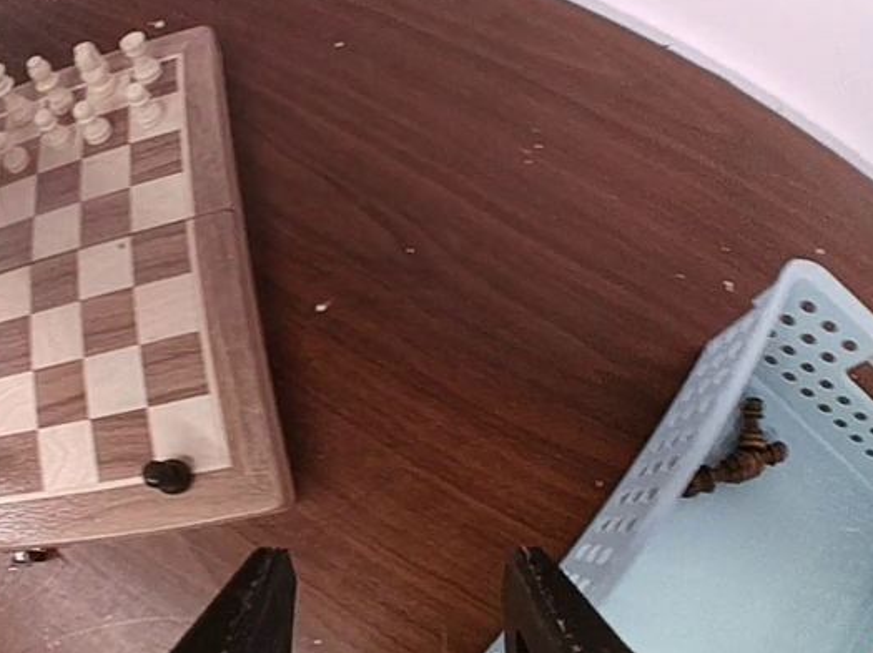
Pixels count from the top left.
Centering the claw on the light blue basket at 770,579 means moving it 7.6 inches to the right and 5.6 inches down.
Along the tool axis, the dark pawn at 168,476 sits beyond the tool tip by 3.8 inches.
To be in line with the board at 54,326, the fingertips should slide 6.6 inches to the left.
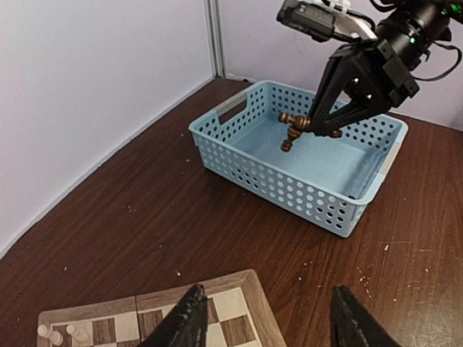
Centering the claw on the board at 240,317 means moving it 1.2 inches to the left and 7.1 inches down.
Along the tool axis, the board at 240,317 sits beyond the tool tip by 4.2 inches.
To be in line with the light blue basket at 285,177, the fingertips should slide 0.8 inches to the right.
